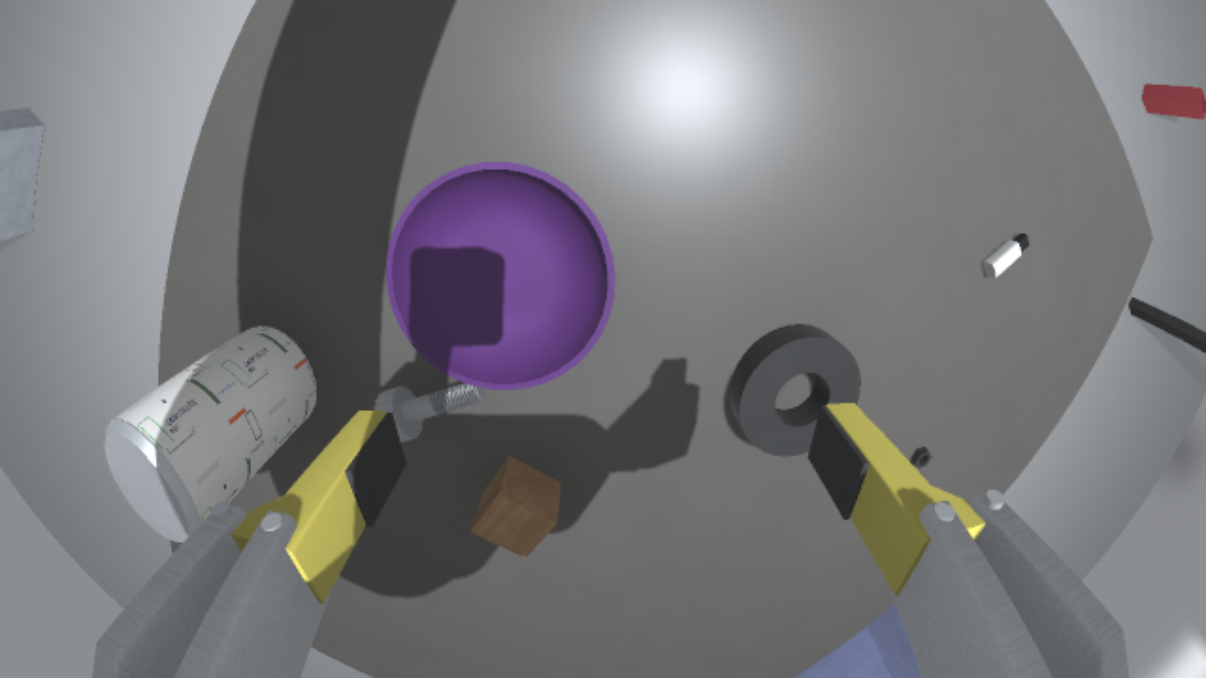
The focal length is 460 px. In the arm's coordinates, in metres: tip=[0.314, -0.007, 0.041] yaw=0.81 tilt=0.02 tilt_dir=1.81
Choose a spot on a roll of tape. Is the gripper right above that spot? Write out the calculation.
Roll of tape: at (773, 370)
Spot straight below the gripper: (602, 323)
Error right in the image ≈ 0.083 m
Error up in the image ≈ -0.030 m
Image right, in the arm's axes = (cos(yaw), sin(yaw)) = (cos(0.81), sin(0.81)) = (0.689, 0.724)
Image up, in the arm's axes = (-sin(yaw), cos(yaw)) = (-0.724, 0.689)
Move = error right × image right + error up × image up = 0.083 × (0.689, 0.724) + (-0.030) × (-0.724, 0.689) = (0.079, 0.039) m
Target = tip + move = (0.314, -0.007) + (0.079, 0.039) = (0.393, 0.032) m
Length of the move = √(0.079² + 0.039²) = 0.088 m
Lined up (within 0.02 m)? 0.088 ≥ 0.02, so no
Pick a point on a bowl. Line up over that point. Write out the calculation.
Bowl: at (500, 275)
Spot straight below the gripper: (602, 323)
Error right in the image ≈ -0.047 m
Error up in the image ≈ 0.016 m
Image right, in the arm's axes = (cos(yaw), sin(yaw)) = (cos(0.81), sin(0.81)) = (0.689, 0.724)
Image up, in the arm's axes = (-sin(yaw), cos(yaw)) = (-0.724, 0.689)
Move = error right × image right + error up × image up = -0.047 × (0.689, 0.724) + 0.016 × (-0.724, 0.689) = (-0.044, -0.023) m
Target = tip + move = (0.314, -0.007) + (-0.044, -0.023) = (0.270, -0.030) m
Length of the move = √((-0.044)² + (-0.023)²) = 0.050 m
Lined up to begin with (within 0.02 m)? 0.050 ≥ 0.02, so no
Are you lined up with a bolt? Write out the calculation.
Bolt: at (424, 405)
Spot straight below the gripper: (602, 323)
Error right in the image ≈ -0.090 m
Error up in the image ≈ -0.044 m
Image right, in the arm's axes = (cos(yaw), sin(yaw)) = (cos(0.81), sin(0.81)) = (0.689, 0.724)
Image up, in the arm's axes = (-sin(yaw), cos(yaw)) = (-0.724, 0.689)
Move = error right × image right + error up × image up = -0.090 × (0.689, 0.724) + (-0.044) × (-0.724, 0.689) = (-0.030, -0.095) m
Target = tip + move = (0.314, -0.007) + (-0.030, -0.095) = (0.284, -0.102) m
Length of the move = √((-0.030)² + (-0.095)²) = 0.100 m
Lined up (within 0.02 m)? 0.100 ≥ 0.02, so no
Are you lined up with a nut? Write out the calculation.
Nut: at (922, 456)
Spot straight below the gripper: (602, 323)
Error right in the image ≈ 0.218 m
Error up in the image ≈ -0.107 m
Image right, in the arm's axes = (cos(yaw), sin(yaw)) = (cos(0.81), sin(0.81)) = (0.689, 0.724)
Image up, in the arm's axes = (-sin(yaw), cos(yaw)) = (-0.724, 0.689)
Move = error right × image right + error up × image up = 0.218 × (0.689, 0.724) + (-0.107) × (-0.724, 0.689) = (0.228, 0.084) m
Target = tip + move = (0.314, -0.007) + (0.228, 0.084) = (0.542, 0.077) m
Length of the move = √(0.228² + 0.084²) = 0.243 m
Lined up (within 0.02 m)? 0.243 ≥ 0.02, so no
